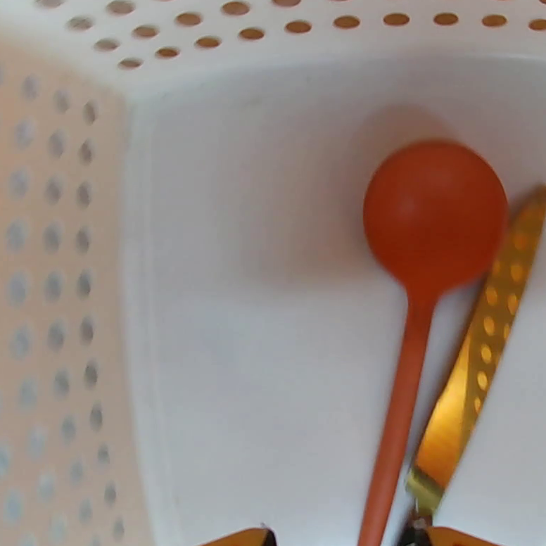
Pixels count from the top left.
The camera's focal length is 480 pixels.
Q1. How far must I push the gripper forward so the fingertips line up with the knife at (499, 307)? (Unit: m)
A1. 0.063

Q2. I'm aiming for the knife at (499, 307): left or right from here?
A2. right

